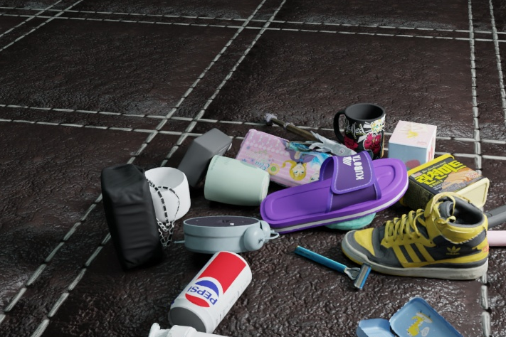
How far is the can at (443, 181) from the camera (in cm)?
118.5
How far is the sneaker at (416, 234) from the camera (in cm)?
103.8
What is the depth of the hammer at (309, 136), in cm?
135.8
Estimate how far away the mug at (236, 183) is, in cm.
121.4
